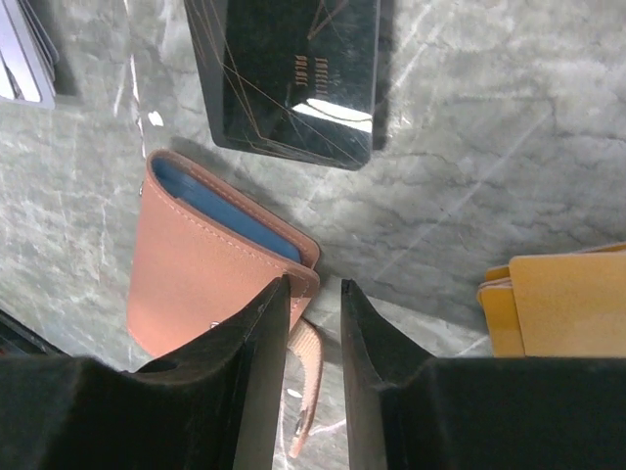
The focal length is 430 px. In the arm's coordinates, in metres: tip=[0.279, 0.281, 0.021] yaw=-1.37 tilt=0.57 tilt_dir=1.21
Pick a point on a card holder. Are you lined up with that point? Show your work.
Card holder: pixel (201, 269)
Spot straight below the gripper: (316, 282)
Gap right in the image ≈ -0.047 m
Gap up in the image ≈ -0.006 m (measured parallel to the ground, though from here the point appears above the landing spot)
Image right, in the arm's axes = (cos(yaw), sin(yaw)) = (cos(-1.37), sin(-1.37)) = (0.199, -0.980)
Image up, in the arm's axes = (-sin(yaw), cos(yaw)) = (0.980, 0.199)
Move = gap right × image right + gap up × image up = -0.047 × (0.199, -0.980) + (-0.006) × (0.980, 0.199) = (-0.015, 0.045) m
Goal = tip + move = (0.279, 0.281) + (-0.015, 0.045) = (0.264, 0.326) m
Distance to move = √((-0.015)² + 0.045²) = 0.047 m
Lined up (within 0.02 m)? 0.047 ≥ 0.02, so no
